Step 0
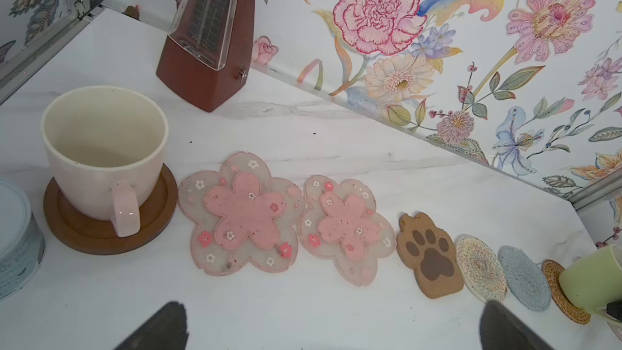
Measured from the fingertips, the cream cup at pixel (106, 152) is 11.4 inches away.
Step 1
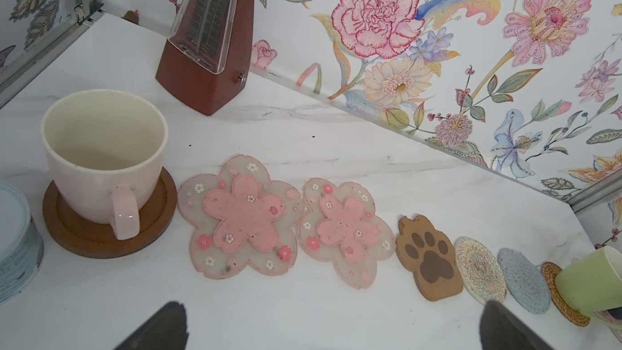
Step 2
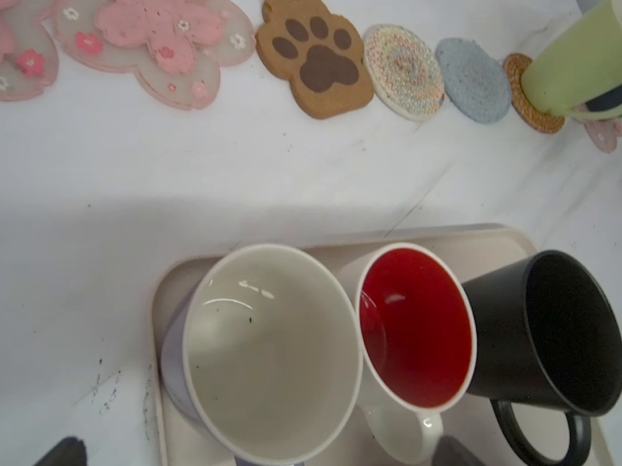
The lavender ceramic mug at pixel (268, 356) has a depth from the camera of 9.9 inches.
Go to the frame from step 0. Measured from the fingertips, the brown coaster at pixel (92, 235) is 11.2 inches away.
